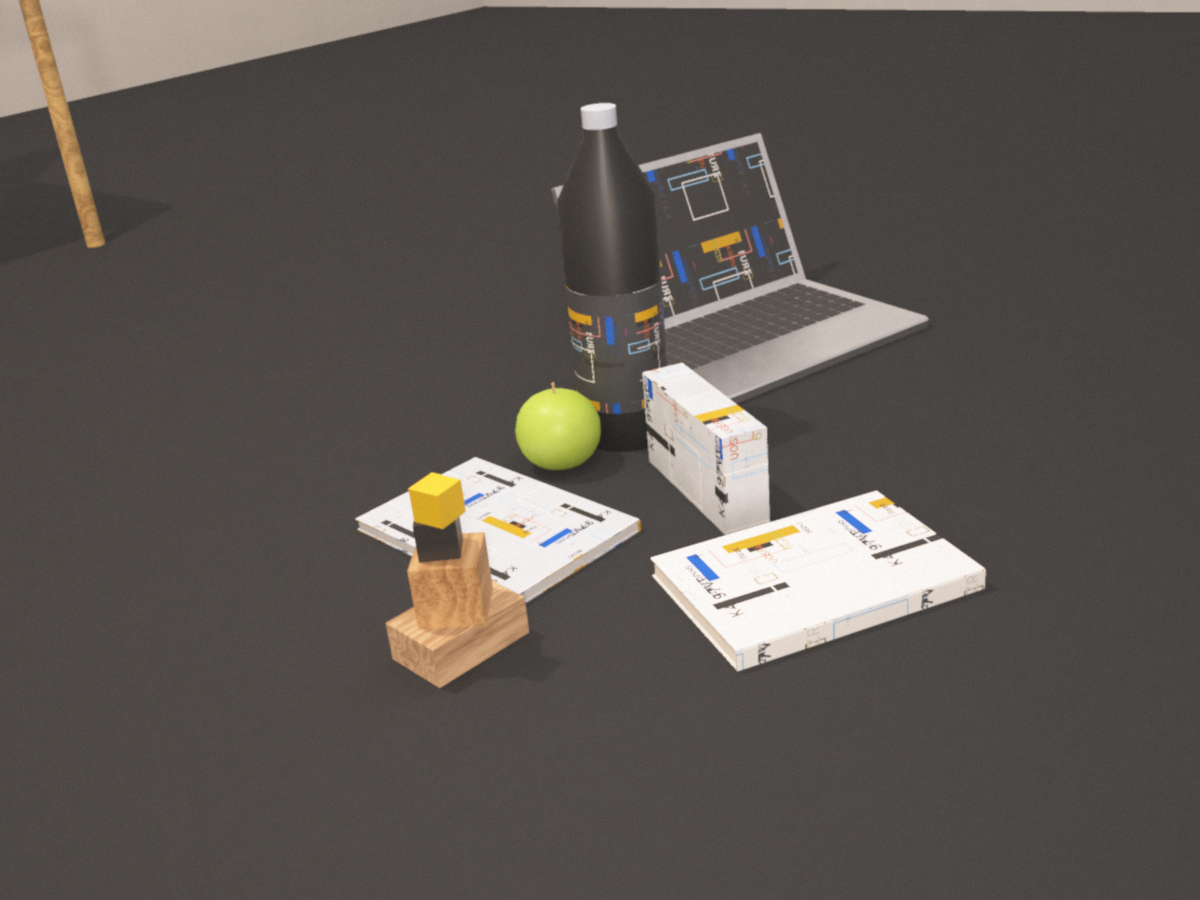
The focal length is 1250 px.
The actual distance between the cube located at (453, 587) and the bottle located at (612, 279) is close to 35.9 centimeters.
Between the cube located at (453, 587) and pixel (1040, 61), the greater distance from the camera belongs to pixel (1040, 61).
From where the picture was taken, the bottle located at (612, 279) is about 110.2 centimeters away.
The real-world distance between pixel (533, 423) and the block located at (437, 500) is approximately 28.8 centimeters.
